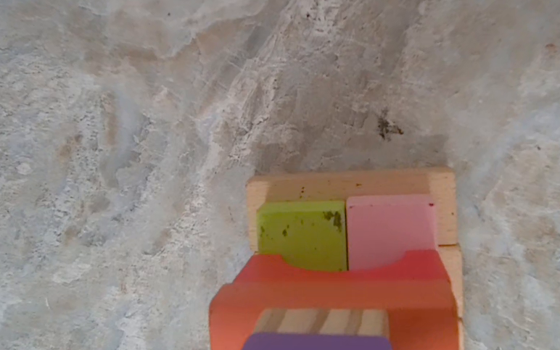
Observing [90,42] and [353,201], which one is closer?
[353,201]

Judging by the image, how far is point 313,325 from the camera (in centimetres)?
10.8

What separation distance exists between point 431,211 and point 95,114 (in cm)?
13.6

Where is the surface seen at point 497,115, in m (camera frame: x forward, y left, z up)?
(0.175, -0.081, 0.020)

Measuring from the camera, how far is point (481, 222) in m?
0.18

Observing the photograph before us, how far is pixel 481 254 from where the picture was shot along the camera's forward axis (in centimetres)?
18.2

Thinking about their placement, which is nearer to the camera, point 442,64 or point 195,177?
point 442,64

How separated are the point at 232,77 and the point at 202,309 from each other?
3.46 inches

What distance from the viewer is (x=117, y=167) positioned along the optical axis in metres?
0.20

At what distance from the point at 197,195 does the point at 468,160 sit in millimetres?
106

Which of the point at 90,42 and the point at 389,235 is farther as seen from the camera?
the point at 90,42

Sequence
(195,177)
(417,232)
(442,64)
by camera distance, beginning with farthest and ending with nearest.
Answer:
(195,177)
(442,64)
(417,232)

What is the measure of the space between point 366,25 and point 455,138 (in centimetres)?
5.2

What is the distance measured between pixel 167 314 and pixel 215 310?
89mm

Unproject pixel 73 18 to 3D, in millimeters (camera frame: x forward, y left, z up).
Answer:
(198, 81, 59)

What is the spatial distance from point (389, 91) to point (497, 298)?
0.278 feet

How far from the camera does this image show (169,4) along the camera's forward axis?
0.19 metres

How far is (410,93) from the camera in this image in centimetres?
17.9

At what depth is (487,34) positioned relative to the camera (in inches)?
6.74

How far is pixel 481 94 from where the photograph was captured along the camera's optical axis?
6.87 inches

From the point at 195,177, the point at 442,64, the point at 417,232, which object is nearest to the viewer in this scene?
the point at 417,232

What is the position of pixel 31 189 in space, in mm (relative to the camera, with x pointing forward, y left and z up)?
(211, 101, -5)

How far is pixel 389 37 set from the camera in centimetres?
17.8
